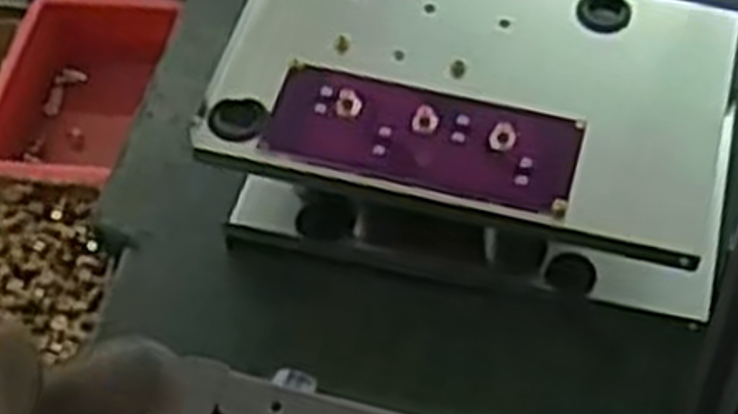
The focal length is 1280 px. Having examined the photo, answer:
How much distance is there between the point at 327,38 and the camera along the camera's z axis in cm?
60.2

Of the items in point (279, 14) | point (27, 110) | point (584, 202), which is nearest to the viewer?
point (584, 202)

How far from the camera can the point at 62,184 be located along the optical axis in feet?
2.269

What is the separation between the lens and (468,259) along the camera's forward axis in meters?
0.594

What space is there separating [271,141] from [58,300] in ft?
0.483

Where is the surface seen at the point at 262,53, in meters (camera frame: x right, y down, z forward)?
(-0.049, -0.071, 0.597)

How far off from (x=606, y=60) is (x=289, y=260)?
0.175 meters

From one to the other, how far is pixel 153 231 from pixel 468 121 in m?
0.162

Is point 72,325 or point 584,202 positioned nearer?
point 584,202

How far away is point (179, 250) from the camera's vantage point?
61.0cm

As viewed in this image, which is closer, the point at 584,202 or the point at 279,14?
the point at 584,202

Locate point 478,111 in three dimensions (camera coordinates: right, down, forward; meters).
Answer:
(0.049, -0.043, 0.574)

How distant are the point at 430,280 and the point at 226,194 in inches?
4.39

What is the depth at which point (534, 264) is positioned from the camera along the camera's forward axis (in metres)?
0.589

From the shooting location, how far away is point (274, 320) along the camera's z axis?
590mm

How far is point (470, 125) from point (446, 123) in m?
0.010

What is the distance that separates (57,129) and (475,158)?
0.318 m

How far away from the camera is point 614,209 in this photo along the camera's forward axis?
54.4 centimetres

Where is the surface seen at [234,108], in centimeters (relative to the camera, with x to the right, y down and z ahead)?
(-6.0, -4.4, 57.8)

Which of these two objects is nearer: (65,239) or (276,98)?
(276,98)

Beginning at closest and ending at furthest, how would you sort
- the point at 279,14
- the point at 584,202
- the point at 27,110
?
the point at 584,202 → the point at 279,14 → the point at 27,110

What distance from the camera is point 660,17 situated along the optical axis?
1.985ft

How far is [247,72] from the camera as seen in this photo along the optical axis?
0.590 m
